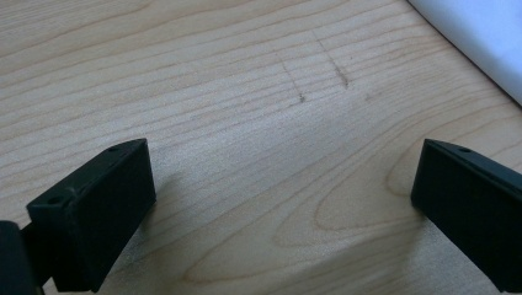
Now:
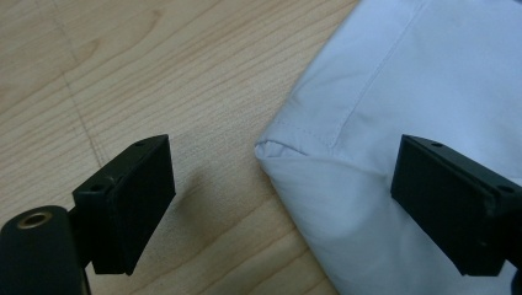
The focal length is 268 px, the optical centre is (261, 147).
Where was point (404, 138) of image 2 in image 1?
on the gripper
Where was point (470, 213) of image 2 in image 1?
on the gripper
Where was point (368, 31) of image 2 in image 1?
out of view
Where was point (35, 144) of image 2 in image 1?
out of view
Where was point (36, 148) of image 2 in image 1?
out of view
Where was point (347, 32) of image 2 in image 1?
out of view
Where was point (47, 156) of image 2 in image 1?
out of view
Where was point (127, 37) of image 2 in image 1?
out of view
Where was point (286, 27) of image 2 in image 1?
out of view
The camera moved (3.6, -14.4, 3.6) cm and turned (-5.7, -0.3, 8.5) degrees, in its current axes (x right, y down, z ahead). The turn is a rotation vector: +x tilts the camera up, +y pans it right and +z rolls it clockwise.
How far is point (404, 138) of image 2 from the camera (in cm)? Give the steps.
Same point in image 1: it moves with the camera, so can't triangulate
Estimated depth ≈ 8.1 cm
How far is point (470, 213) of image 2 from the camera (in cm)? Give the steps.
Same point in image 1: it moves with the camera, so can't triangulate
Estimated depth ≈ 6.2 cm
